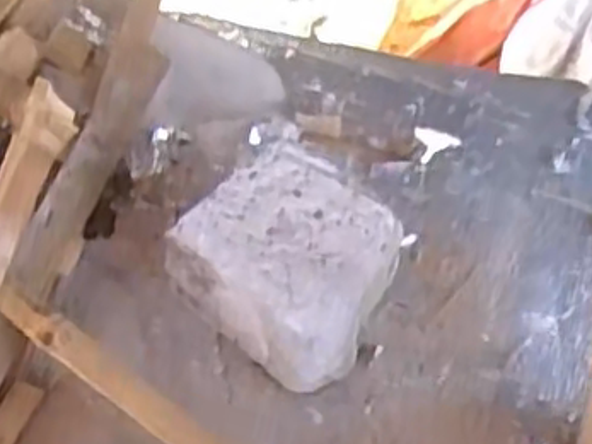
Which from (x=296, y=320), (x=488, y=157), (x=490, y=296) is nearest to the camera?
(x=296, y=320)

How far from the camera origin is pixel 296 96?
81.6 centimetres

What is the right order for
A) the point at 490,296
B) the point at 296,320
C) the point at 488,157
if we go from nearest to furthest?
the point at 296,320 < the point at 490,296 < the point at 488,157

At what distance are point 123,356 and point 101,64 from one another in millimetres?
283

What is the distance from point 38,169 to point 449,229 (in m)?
0.293

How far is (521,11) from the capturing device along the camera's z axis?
1.338 metres

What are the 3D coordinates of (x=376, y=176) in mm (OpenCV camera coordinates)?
(60, -34, 766)

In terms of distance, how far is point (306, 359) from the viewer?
61.5 cm

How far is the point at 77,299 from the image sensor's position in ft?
2.280

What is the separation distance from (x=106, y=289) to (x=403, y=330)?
20.7cm

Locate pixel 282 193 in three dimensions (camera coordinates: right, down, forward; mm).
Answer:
(-9, -18, 656)

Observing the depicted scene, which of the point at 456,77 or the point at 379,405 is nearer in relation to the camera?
the point at 379,405

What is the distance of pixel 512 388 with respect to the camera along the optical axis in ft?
2.169

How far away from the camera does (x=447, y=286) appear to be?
0.709 meters

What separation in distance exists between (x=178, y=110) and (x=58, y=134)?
0.186 m

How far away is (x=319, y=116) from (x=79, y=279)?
231 mm

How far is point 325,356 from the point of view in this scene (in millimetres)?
617

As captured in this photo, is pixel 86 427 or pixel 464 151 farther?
pixel 464 151

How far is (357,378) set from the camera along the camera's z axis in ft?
2.195

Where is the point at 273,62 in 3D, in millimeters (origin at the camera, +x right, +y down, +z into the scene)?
(-18, -131, 842)

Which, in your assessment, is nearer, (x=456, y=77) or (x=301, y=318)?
(x=301, y=318)

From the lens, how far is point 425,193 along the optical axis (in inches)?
29.81

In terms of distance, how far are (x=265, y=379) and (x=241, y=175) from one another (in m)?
0.135
